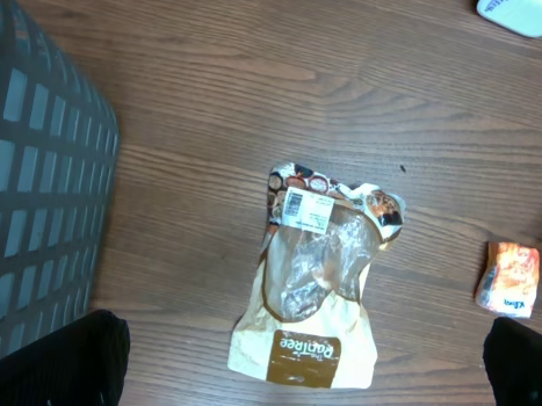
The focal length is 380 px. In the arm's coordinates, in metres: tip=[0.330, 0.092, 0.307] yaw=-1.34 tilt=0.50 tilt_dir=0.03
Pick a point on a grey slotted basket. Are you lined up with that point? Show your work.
Grey slotted basket: at (24, 135)
Spot straight below the gripper: (272, 243)
Error right in the picture ≈ -0.142 m
Error up in the picture ≈ 0.073 m
Picture right, in the arm's axes = (cos(yaw), sin(yaw)) = (cos(-1.34), sin(-1.34)) = (0.229, -0.973)
Picture up, in the arm's axes = (-sin(yaw), cos(yaw)) = (0.973, 0.229)
Move = error right * picture right + error up * picture up = -0.142 * (0.229, -0.973) + 0.073 * (0.973, 0.229) = (0.039, 0.155) m
Target = tip + move = (0.330, 0.092) + (0.039, 0.155) = (0.369, 0.247) m
Length of the move = sqrt(0.039^2 + 0.155^2) = 0.160 m
Lined up (within 0.02 m)? 0.160 >= 0.02, so no
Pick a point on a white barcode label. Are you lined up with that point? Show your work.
White barcode label: at (308, 205)
Spot straight below the gripper: (272, 243)
Error right in the picture ≈ 0.035 m
Error up in the picture ≈ 0.038 m
Picture right, in the arm's axes = (cos(yaw), sin(yaw)) = (cos(-1.34), sin(-1.34)) = (0.229, -0.973)
Picture up, in the arm's axes = (-sin(yaw), cos(yaw)) = (0.973, 0.229)
Move = error right * picture right + error up * picture up = 0.035 * (0.229, -0.973) + 0.038 * (0.973, 0.229) = (0.045, -0.025) m
Target = tip + move = (0.330, 0.092) + (0.045, -0.025) = (0.375, 0.067) m
Length of the move = sqrt(0.045^2 + (-0.025)^2) = 0.051 m
Lined up (within 0.02 m)? 0.051 >= 0.02, so no
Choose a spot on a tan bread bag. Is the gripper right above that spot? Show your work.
Tan bread bag: at (303, 340)
Spot straight below the gripper: (272, 243)
Error right in the picture ≈ 0.031 m
Error up in the picture ≈ -0.096 m
Picture right, in the arm's axes = (cos(yaw), sin(yaw)) = (cos(-1.34), sin(-1.34)) = (0.229, -0.973)
Picture up, in the arm's axes = (-sin(yaw), cos(yaw)) = (0.973, 0.229)
Move = error right * picture right + error up * picture up = 0.031 * (0.229, -0.973) + (-0.096) * (0.973, 0.229) = (-0.086, -0.052) m
Target = tip + move = (0.330, 0.092) + (-0.086, -0.052) = (0.244, 0.040) m
Length of the move = sqrt((-0.086)^2 + (-0.052)^2) = 0.100 m
Lined up (within 0.02 m)? 0.100 >= 0.02, so no
